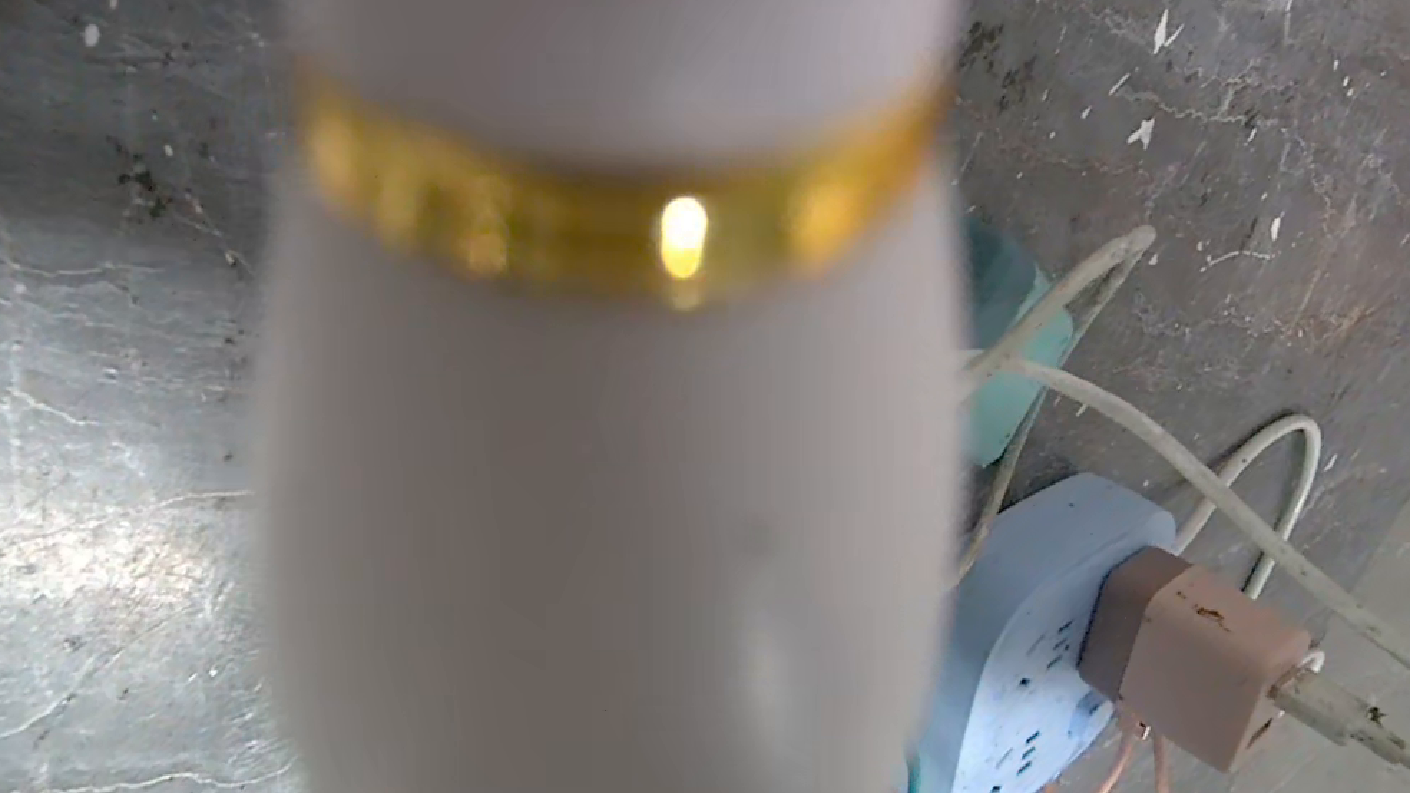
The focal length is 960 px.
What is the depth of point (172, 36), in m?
0.122
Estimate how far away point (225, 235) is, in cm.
13.5
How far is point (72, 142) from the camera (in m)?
0.121
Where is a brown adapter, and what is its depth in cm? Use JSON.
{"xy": [1188, 654], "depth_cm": 26.4}
